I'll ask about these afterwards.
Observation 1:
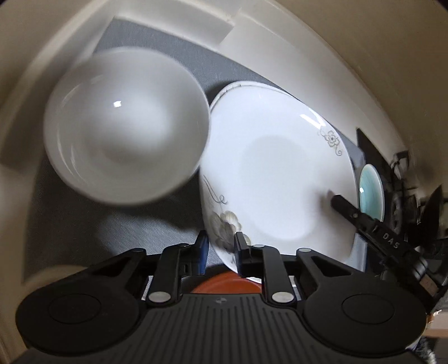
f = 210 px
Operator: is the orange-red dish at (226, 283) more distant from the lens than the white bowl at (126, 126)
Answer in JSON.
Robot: {"value": true}
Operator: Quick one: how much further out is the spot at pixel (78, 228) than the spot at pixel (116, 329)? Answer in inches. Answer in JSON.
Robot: {"value_in": 4.0}
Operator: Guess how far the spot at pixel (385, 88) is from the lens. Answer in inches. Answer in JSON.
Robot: {"value_in": 14.1}
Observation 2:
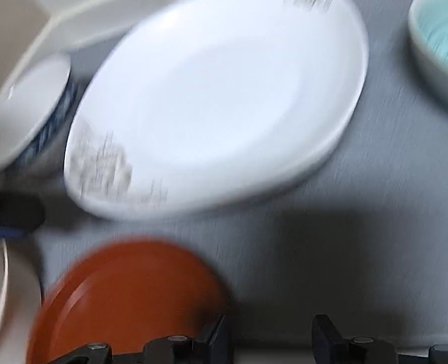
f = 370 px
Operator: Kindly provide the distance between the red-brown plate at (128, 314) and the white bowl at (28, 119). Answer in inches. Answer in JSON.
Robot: {"value_in": 7.6}
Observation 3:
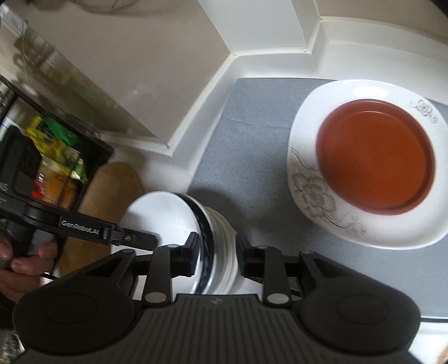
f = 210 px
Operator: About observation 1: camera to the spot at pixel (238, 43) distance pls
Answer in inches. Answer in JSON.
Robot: {"value_in": 10.7}
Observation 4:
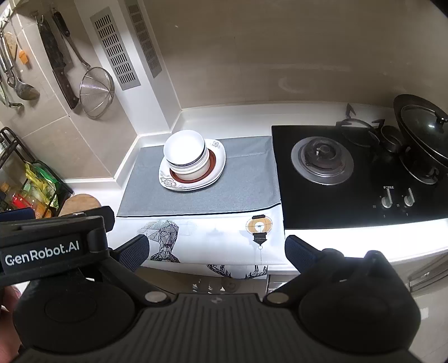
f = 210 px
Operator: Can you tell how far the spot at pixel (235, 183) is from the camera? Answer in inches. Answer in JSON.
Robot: {"value_in": 23.8}
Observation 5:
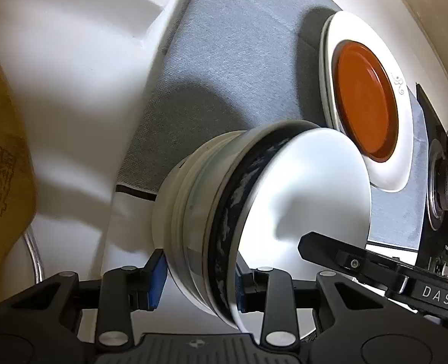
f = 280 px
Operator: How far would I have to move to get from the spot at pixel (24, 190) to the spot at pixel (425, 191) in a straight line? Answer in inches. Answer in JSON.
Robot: {"value_in": 22.5}
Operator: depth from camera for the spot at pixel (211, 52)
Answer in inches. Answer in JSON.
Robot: {"value_in": 8.1}
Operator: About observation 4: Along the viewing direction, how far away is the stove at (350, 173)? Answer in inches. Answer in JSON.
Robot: {"value_in": 21.4}
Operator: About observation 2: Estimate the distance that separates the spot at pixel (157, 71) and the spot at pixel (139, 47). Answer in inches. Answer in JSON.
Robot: {"value_in": 1.2}
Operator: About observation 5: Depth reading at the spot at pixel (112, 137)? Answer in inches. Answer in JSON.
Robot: {"value_in": 6.7}
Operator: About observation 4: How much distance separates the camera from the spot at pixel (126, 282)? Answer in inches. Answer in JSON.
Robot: {"value_in": 2.5}
